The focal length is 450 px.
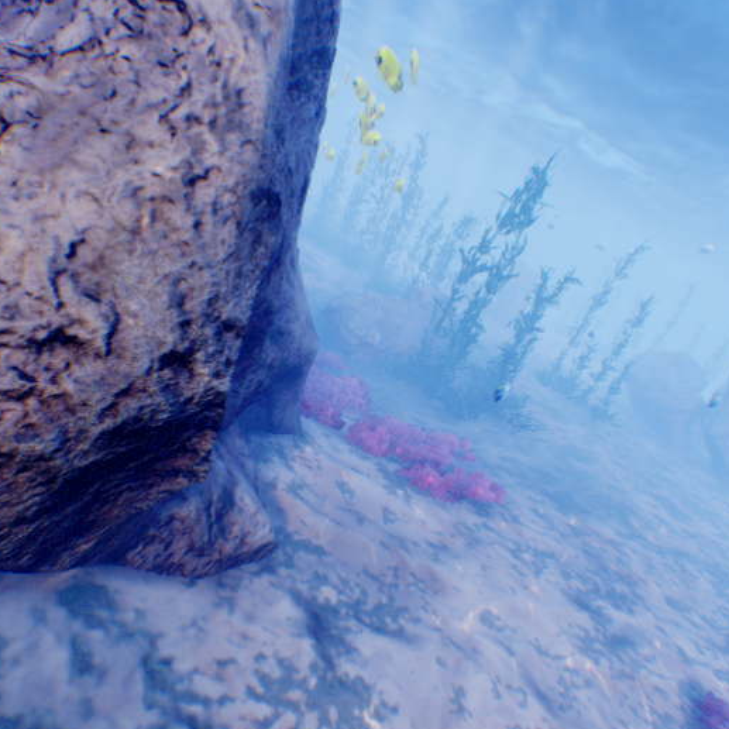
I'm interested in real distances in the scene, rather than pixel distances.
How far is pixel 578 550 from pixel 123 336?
1002 cm

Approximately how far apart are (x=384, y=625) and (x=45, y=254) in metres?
5.47

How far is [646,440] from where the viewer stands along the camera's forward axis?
2094 centimetres

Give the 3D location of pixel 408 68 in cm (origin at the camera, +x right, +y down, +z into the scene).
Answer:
(307, -2089, 3265)

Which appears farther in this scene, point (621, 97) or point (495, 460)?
point (621, 97)

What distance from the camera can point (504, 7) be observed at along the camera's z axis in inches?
721

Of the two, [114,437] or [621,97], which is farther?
[621,97]

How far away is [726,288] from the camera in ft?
203

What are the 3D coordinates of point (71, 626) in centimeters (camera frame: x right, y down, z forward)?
(-230, 206, 346)

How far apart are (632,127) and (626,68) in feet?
21.4

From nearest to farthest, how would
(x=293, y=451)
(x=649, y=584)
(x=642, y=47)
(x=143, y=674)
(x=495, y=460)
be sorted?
1. (x=143, y=674)
2. (x=293, y=451)
3. (x=649, y=584)
4. (x=495, y=460)
5. (x=642, y=47)

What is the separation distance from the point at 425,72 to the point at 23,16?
33.6 m

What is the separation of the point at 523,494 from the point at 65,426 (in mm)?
10878

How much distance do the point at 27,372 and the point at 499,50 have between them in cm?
2636

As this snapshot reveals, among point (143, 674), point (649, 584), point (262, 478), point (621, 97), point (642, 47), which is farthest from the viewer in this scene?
point (621, 97)

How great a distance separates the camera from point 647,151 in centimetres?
2611

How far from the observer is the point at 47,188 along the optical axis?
2.63 m

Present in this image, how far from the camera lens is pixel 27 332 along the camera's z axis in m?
2.51

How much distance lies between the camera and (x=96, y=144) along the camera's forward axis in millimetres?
2781

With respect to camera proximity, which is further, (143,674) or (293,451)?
(293,451)

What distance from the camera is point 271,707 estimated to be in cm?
421

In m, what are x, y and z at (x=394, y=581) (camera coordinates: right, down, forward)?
(0.42, 3.16, 6.44)

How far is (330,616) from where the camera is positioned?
5.43m
